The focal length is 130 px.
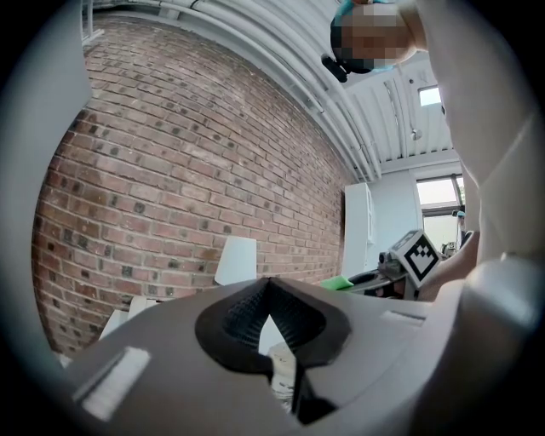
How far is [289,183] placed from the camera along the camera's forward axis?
882mm

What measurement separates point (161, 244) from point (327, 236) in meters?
1.288

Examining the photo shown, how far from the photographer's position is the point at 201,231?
49.4 cm

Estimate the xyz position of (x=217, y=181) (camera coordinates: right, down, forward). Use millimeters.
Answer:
(-242, -156, 551)

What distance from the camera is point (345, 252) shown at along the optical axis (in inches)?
52.42

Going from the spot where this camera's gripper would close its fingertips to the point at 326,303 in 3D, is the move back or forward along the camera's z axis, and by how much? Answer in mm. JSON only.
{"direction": "back", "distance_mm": 52}

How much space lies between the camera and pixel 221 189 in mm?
564

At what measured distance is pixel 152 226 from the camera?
0.374 m

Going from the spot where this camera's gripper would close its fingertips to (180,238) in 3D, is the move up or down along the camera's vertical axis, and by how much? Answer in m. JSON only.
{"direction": "down", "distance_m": 0.033}

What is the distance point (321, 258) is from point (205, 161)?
1.166m

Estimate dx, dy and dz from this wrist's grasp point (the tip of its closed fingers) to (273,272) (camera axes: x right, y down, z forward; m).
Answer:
(0.010, 0.290, 0.624)

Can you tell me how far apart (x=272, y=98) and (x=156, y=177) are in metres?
1.058

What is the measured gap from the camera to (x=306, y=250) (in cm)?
96.9

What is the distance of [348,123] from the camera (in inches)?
56.57

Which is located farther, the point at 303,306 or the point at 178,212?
the point at 178,212

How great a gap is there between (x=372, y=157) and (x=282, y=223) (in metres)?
2.044

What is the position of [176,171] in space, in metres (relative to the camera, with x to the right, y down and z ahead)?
(-0.379, -0.179, 0.436)

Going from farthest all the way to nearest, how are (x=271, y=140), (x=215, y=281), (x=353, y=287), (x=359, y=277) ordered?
(x=271, y=140) → (x=215, y=281) → (x=359, y=277) → (x=353, y=287)

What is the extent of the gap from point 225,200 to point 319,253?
0.938 m

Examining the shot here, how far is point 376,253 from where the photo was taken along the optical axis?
1.988 metres

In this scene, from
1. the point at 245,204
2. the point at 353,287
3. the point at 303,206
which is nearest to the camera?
the point at 353,287

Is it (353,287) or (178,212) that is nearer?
(353,287)

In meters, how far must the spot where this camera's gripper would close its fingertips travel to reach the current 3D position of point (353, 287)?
0.167

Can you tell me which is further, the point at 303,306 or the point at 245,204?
the point at 245,204

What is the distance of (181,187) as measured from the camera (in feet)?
1.475

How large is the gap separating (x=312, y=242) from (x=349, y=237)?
634 mm

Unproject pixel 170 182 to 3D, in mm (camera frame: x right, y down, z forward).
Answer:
(-391, -130, 421)
